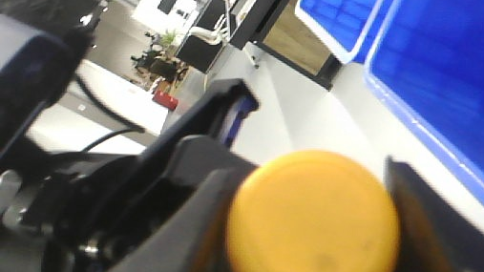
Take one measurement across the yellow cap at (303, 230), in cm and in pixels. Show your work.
Physical size: about 3.7 cm
Endpoints: (226, 230), (399, 230)
Apparent size = 399 - 226 = 173 px
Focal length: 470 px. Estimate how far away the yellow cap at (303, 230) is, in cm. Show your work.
Depth = focal length * physical size / apparent size = 470 * 3.7 / 173 = 10.1 cm
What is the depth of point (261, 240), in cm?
9.8
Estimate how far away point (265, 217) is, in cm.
10.1
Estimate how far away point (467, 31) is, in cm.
49.0
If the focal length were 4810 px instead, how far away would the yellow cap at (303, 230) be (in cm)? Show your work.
Depth = focal length * physical size / apparent size = 4810 * 3.7 / 173 = 102.9 cm
